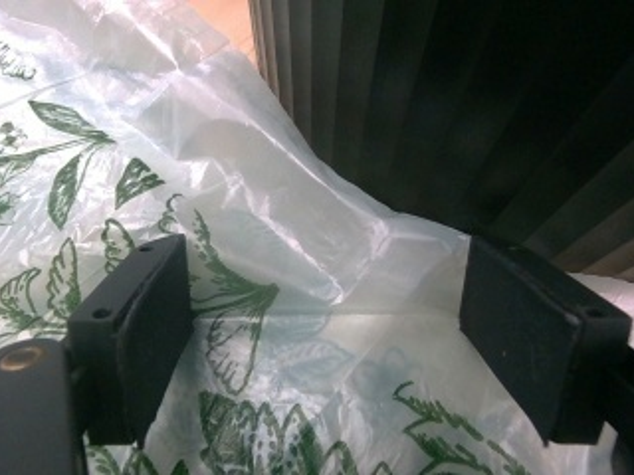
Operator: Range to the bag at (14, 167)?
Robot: 0.105 meters
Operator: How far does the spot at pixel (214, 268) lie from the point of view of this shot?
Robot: 0.089 meters
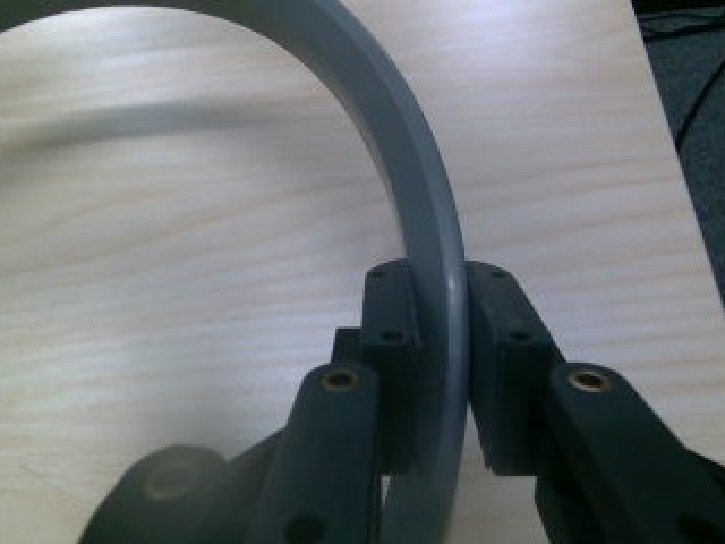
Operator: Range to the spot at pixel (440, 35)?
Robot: 0.212 meters
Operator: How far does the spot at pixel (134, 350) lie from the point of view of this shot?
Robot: 0.174 meters
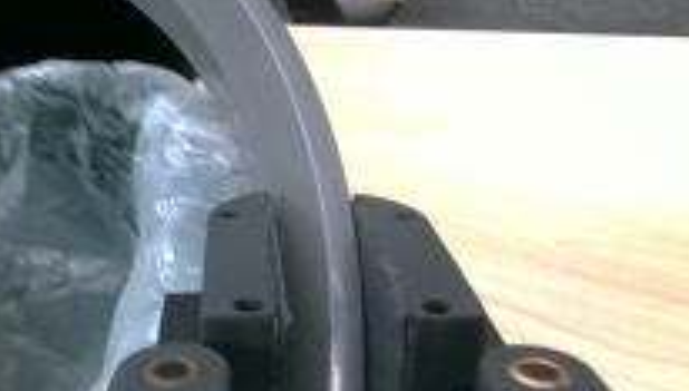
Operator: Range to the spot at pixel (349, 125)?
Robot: 0.576 meters
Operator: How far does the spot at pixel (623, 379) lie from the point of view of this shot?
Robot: 0.365 meters
